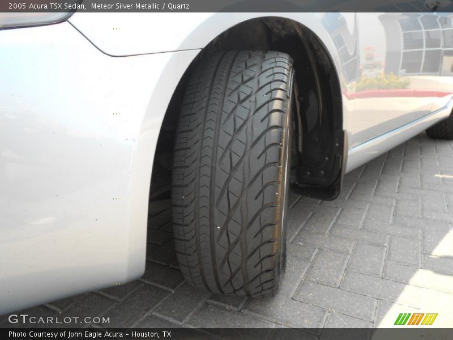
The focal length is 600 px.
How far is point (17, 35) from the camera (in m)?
1.178
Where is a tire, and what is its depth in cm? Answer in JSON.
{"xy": [233, 173], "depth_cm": 143.2}
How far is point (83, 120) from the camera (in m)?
1.220
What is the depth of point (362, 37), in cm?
177.2
